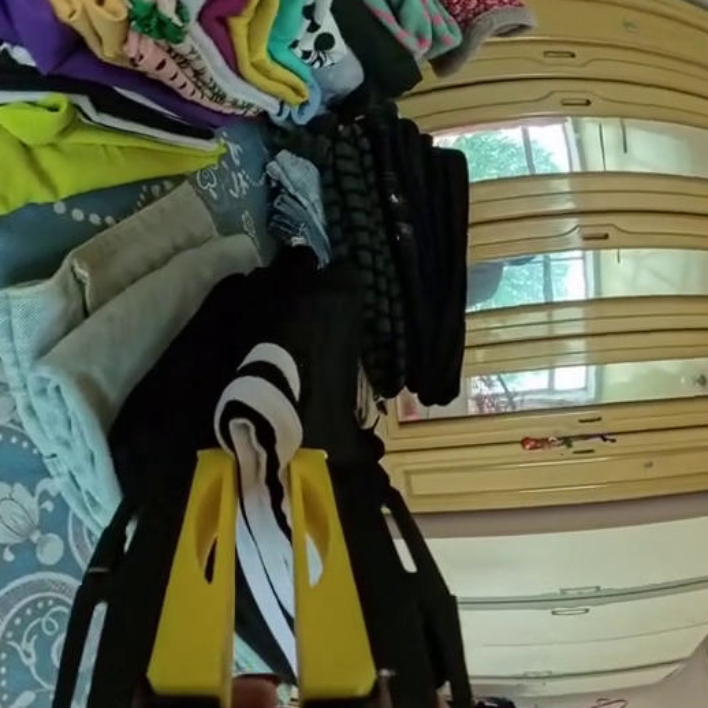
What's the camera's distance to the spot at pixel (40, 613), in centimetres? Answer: 15.5 centimetres.
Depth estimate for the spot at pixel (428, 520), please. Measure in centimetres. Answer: 188.1 centimetres.
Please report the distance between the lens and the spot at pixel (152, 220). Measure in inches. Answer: 13.0 inches.
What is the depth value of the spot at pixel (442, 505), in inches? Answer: 73.3 inches.
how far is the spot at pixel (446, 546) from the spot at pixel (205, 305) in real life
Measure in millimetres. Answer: 1920 millimetres.
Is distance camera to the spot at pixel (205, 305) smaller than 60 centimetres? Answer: Yes.
